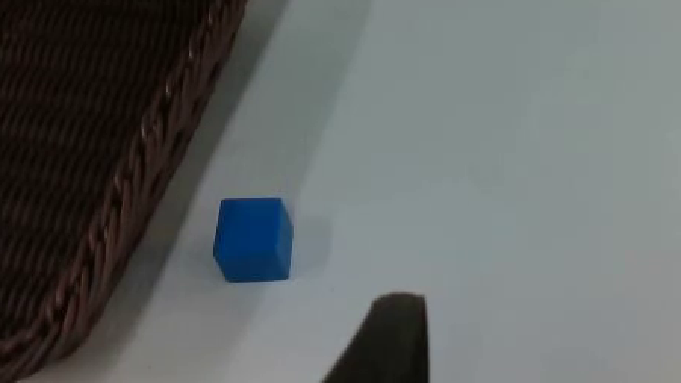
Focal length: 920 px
What's the minimum gripper opening that fits around the smaller blue block? Use inches. Answer in JSON. -> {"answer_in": 1.5}
What's the range from the camera to the smaller blue block? Use inches. Answer in JSON. -> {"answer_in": 16.7}
